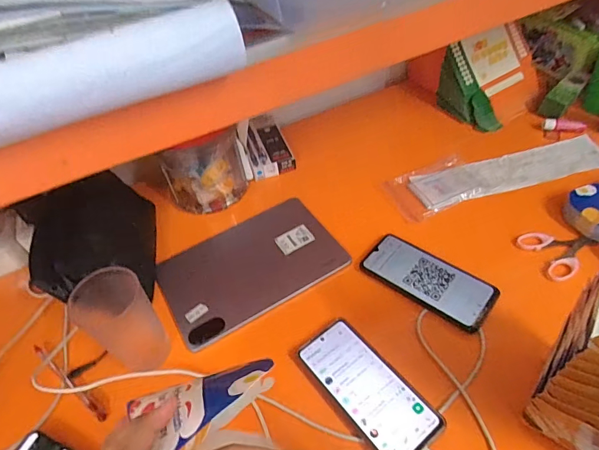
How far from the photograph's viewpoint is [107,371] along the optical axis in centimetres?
51.8

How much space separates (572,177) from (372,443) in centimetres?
51.1

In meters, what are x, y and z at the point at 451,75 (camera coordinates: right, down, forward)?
(0.285, -0.278, 0.770)

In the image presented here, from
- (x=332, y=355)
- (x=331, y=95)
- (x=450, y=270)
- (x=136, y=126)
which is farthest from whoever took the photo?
(x=331, y=95)

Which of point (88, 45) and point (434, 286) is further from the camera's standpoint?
point (434, 286)

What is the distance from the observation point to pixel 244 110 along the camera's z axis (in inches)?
14.83

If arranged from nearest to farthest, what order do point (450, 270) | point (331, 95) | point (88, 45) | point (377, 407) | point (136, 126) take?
1. point (88, 45)
2. point (136, 126)
3. point (377, 407)
4. point (450, 270)
5. point (331, 95)

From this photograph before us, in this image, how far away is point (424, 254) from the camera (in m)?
0.578

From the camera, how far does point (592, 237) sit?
566 millimetres

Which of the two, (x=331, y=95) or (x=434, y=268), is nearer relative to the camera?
(x=434, y=268)

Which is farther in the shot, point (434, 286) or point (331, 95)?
point (331, 95)

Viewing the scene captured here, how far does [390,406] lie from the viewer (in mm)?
449

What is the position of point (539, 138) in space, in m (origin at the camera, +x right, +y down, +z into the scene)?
(0.425, -0.153, 0.730)

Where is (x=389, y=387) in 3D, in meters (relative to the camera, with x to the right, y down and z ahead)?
(0.102, 0.182, 0.463)

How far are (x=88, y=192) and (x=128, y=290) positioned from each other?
17.7cm

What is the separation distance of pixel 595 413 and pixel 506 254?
296 millimetres

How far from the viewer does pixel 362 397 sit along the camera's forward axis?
0.460 meters

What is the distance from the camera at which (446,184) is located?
0.694 m

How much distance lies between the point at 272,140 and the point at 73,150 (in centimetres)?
46.7

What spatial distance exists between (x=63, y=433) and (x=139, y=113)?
37.4cm

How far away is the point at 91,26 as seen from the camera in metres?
0.275

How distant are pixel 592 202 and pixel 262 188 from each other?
50.5 centimetres

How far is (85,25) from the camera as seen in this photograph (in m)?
0.273
